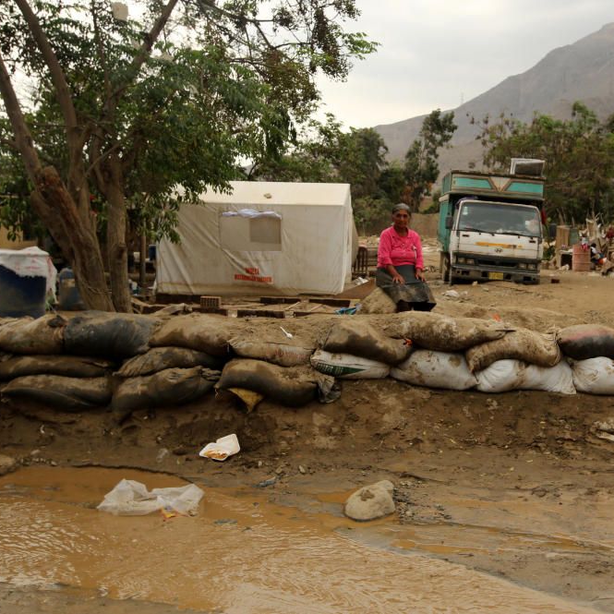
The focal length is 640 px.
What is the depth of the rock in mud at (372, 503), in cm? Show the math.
Edge pixels: (343, 511), (394, 495)
Physical size ≈ 26.4 cm
Size in the image = √((394 - 343)² + (511 - 495)²) = 53 px
Distance from the camera = focal length · physical size / size in the image = 640 · 26.4 / 53 = 318.8 cm
